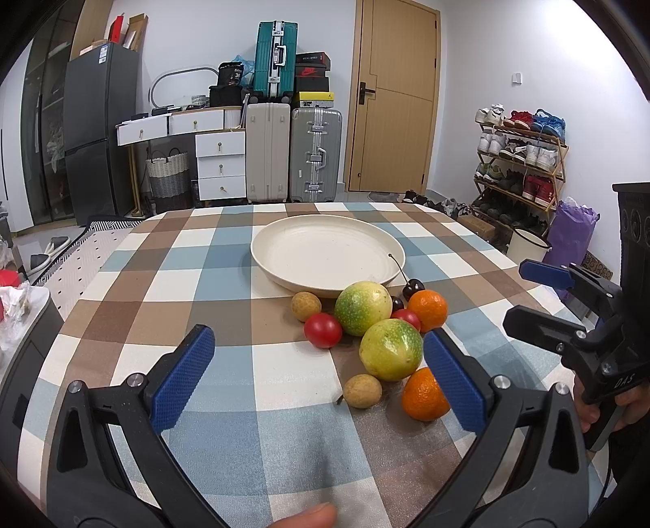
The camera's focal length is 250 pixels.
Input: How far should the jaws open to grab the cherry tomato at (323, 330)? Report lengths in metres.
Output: Best guess: 0.037 m.
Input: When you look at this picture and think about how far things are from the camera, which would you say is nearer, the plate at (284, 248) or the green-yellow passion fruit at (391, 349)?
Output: The green-yellow passion fruit is nearer the lens.
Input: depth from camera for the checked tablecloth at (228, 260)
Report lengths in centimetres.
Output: Estimated at 36.7 cm.
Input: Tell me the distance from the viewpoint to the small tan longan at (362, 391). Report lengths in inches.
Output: The small tan longan at (362, 391) sits about 6.7 in away.
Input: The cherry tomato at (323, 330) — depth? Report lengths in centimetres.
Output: Around 22.6 cm.
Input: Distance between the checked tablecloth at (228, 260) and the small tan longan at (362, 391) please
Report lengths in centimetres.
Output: Around 27.9 cm, point to point.
